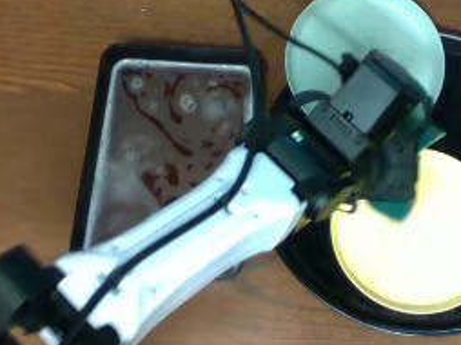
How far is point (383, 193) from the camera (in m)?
0.74
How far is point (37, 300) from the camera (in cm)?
47.2
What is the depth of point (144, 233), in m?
0.49
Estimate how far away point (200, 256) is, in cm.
49.6
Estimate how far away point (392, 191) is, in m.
0.73
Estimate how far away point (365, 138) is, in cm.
61.8
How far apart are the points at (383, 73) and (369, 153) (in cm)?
9.4
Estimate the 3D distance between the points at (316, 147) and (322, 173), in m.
0.02
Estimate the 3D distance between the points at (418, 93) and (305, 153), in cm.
10.7
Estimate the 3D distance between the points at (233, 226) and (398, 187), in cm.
25.1
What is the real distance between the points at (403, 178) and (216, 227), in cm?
26.4
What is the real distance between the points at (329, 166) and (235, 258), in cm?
9.8
